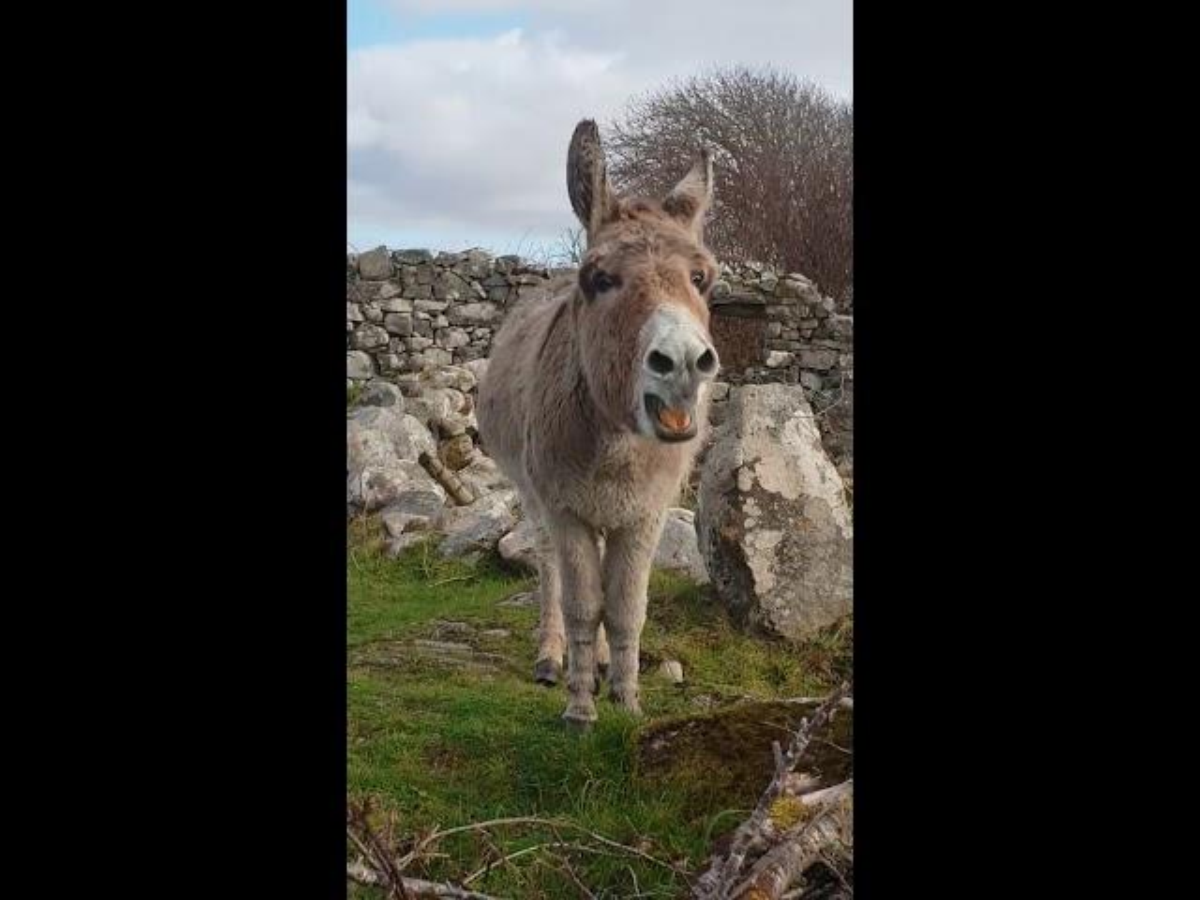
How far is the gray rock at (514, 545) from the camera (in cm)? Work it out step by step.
Endpoints: (522, 520), (522, 569)
Actual size ≈ 15.4 cm
Size in the image = 569 − 520 = 49 px
Focal length ≈ 1130 px
Depth = focal length × actual size ÷ size in the image = 1130 × 15.4 ÷ 49 = 355.1 cm
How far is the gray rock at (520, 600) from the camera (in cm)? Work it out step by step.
Endpoints: (497, 603), (537, 597)
Actual size ≈ 12.3 cm
Size in the image = √((537 − 497)² + (603 − 597)²) = 40 px
Depth = focal length × actual size ÷ size in the image = 1130 × 12.3 ÷ 40 = 347.5 cm
